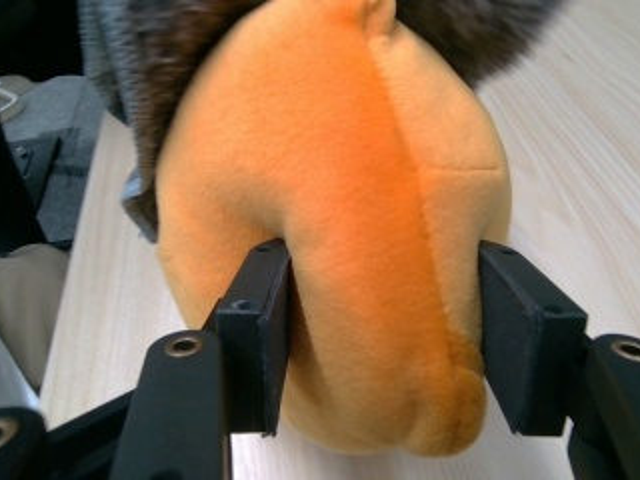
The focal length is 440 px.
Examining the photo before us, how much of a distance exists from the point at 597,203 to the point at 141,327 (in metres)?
0.243

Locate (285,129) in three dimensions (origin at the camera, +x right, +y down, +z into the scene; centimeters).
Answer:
(-0.8, -2.6, 10.2)

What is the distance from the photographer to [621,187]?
238 mm

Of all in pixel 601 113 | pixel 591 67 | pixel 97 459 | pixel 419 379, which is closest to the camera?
pixel 97 459

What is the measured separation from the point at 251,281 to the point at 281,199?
1.00 inches

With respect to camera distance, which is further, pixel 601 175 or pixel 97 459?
pixel 601 175

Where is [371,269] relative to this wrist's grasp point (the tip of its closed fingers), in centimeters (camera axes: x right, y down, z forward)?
(-0.4, -0.1, -3.0)

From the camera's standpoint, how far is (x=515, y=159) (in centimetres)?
25.7

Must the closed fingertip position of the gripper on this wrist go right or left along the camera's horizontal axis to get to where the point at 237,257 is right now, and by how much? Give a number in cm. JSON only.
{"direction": "left", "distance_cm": 3.2}

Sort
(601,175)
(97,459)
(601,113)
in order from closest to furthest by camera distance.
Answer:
1. (97,459)
2. (601,175)
3. (601,113)

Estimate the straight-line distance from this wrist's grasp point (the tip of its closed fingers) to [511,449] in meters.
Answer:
0.104

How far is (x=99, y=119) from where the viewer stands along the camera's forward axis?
4.687 feet

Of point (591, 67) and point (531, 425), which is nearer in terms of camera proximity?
point (531, 425)

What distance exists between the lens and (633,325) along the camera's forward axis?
186 mm

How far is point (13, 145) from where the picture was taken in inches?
53.03

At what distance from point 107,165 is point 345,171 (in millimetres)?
225

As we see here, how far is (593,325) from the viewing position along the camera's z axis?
187mm

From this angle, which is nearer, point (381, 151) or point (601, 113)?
point (381, 151)

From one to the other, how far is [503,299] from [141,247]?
0.653ft

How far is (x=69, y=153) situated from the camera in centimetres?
133.4

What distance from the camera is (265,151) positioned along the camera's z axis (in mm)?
103

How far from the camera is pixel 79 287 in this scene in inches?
8.59

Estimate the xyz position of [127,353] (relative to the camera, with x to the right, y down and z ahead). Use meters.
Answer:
(-0.085, 0.050, 0.194)

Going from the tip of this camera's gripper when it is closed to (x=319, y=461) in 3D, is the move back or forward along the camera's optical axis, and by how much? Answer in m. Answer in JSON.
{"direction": "forward", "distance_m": 0.050}

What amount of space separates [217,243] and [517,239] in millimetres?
174

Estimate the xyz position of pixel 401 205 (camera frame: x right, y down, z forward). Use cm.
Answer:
(1.6, -0.7, 8.3)
